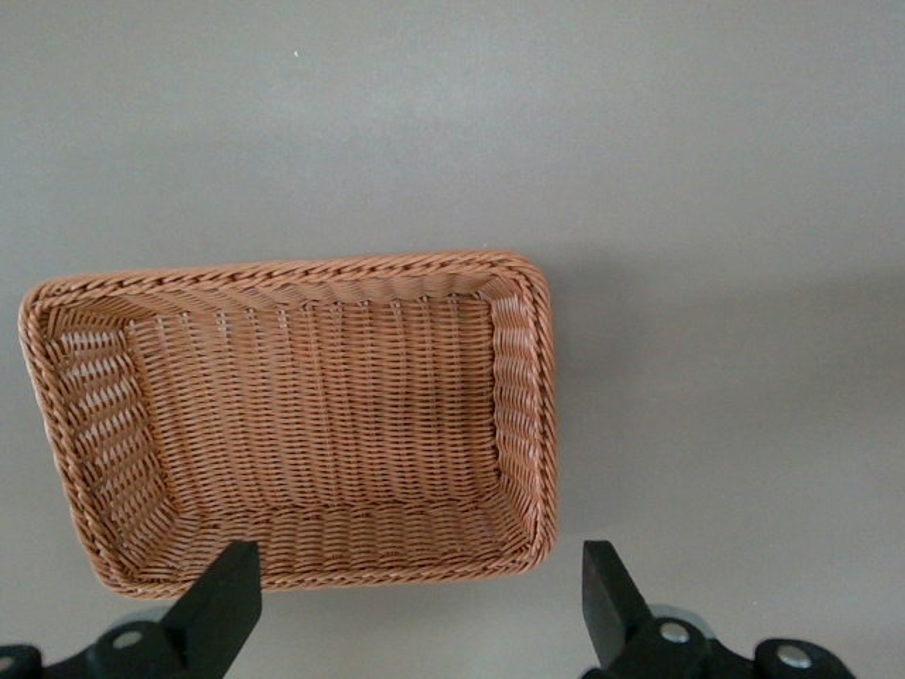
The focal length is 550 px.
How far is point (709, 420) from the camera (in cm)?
44.6
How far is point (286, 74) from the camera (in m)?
0.369
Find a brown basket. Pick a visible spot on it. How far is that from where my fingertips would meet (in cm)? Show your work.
Where the fingertips would meet: pixel (422, 552), depth ~ 16.4 cm
Brown basket: pixel (344, 413), depth ~ 42.8 cm
Ahead = object depth - fingertip depth = 42.8 - 16.4 = 26.4 cm
Right of the fingertips ~ -7.8 cm
Down from the fingertips ~ -0.9 cm
Total distance = sqrt(ahead**2 + right**2 + down**2) = sqrt(26.4**2 + (-7.8)**2 + (-0.9)**2) = 27.5 cm
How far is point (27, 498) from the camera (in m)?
0.445
